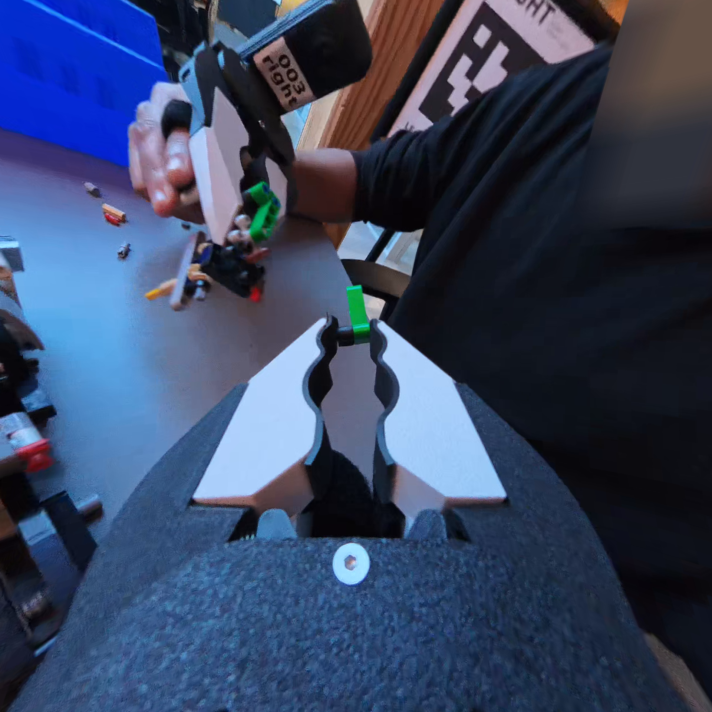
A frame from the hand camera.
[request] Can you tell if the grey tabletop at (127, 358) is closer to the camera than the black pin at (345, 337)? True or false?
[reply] false
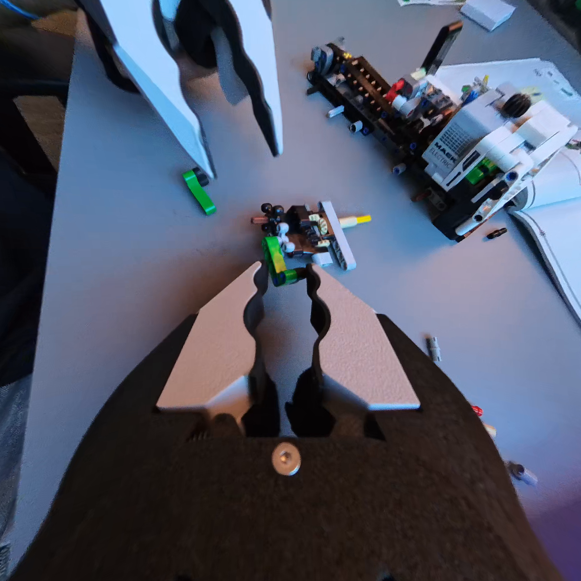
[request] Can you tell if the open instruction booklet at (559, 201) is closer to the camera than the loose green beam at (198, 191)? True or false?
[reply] false
